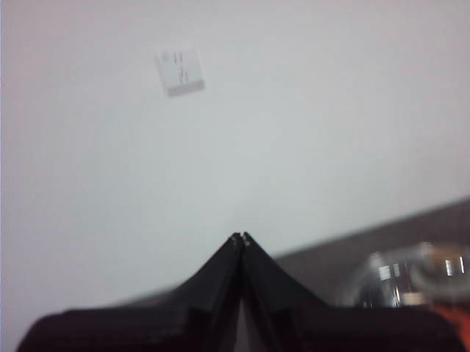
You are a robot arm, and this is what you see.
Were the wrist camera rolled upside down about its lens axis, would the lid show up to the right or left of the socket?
Left.
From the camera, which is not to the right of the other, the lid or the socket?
The socket.
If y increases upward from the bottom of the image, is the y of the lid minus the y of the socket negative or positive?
Negative.
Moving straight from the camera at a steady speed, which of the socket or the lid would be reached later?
The socket.
